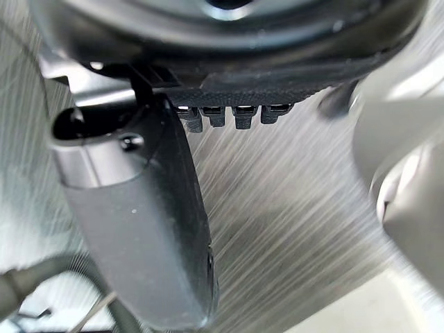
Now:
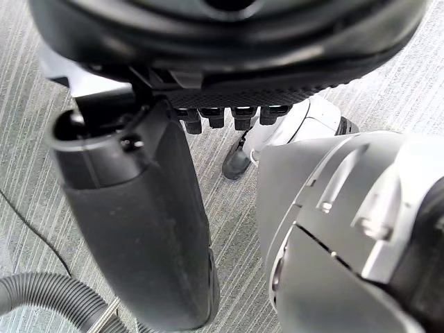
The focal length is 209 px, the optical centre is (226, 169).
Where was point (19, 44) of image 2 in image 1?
hidden
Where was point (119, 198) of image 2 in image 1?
on the gripper
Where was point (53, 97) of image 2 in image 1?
hidden
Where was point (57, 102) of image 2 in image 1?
hidden
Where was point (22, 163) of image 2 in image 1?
hidden
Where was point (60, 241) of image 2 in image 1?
hidden
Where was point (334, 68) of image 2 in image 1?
on the gripper
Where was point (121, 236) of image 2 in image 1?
on the gripper
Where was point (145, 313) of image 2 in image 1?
on the gripper
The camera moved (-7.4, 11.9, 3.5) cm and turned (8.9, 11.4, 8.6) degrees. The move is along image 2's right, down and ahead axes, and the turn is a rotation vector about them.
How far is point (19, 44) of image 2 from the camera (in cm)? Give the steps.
Match in image 1: hidden, so can't triangulate
Depth ≈ 60.4 cm
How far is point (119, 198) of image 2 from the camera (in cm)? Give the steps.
Match in image 1: it moves with the camera, so can't triangulate
Depth ≈ 4.8 cm
